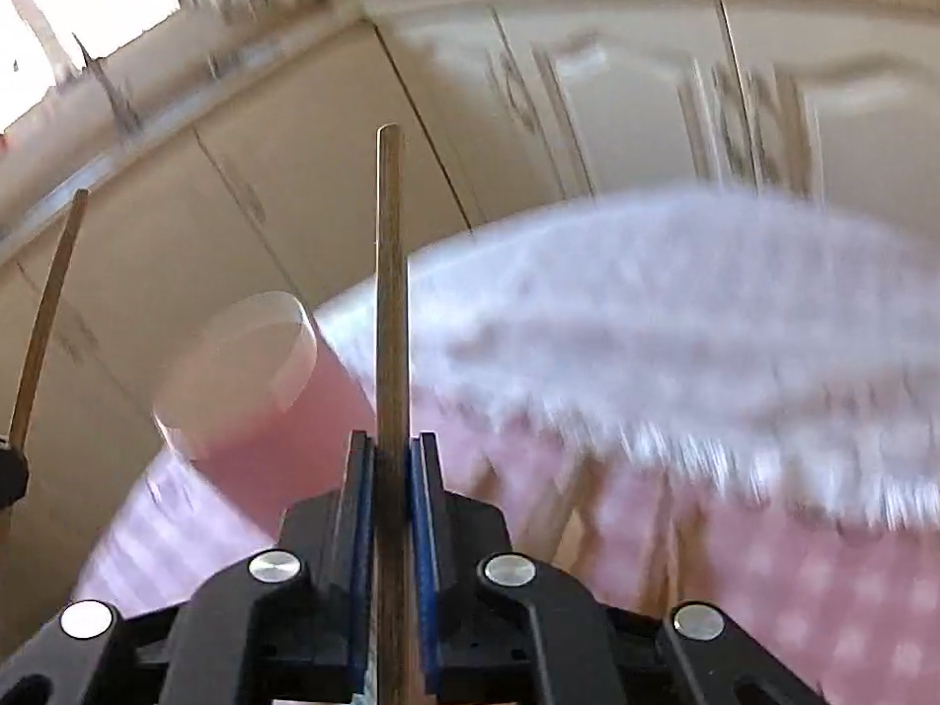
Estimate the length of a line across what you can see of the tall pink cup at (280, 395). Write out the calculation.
Physical size ≈ 7.2 cm
Edges: (201, 475), (329, 347)
Apparent size = √((329 − 201)² + (475 − 347)²) = 181 px
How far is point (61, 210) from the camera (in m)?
1.005
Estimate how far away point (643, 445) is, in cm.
24.9
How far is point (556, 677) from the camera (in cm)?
6.1
